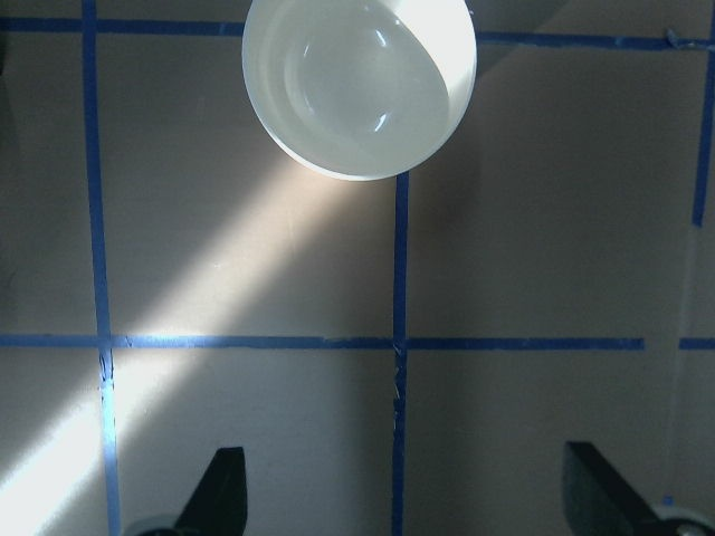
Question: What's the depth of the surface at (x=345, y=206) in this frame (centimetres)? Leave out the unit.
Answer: 41.2

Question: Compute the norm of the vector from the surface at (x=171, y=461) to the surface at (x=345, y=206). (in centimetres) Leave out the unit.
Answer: 25.9

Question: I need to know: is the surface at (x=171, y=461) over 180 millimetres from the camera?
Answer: Yes.

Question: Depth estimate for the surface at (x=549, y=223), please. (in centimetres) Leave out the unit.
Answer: 41.9

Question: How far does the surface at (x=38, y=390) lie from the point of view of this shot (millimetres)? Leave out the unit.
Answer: 421

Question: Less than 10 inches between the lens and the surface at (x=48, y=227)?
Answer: No.

